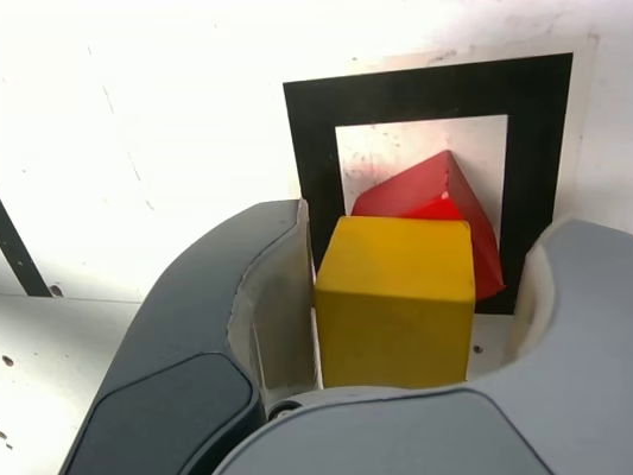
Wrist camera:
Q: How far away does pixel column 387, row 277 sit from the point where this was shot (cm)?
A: 11.6cm
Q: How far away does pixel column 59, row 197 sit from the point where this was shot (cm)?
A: 23.1cm
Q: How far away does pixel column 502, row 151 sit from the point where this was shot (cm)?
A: 16.8cm
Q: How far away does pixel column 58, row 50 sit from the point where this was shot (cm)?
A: 18.9cm
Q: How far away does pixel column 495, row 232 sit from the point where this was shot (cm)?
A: 18.4cm
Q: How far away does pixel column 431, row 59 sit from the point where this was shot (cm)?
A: 15.9cm
